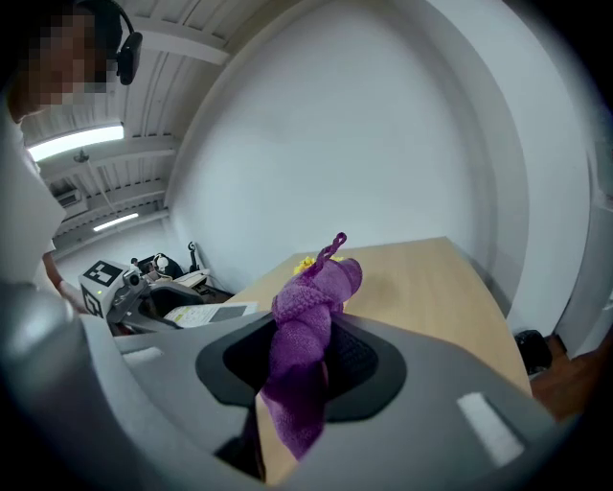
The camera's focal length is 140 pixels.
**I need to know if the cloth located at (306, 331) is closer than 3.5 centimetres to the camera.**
no

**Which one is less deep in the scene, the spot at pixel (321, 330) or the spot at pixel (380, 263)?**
spot at pixel (321, 330)

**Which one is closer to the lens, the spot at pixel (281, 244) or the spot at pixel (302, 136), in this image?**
spot at pixel (302, 136)

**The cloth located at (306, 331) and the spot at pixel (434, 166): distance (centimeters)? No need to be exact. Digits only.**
82

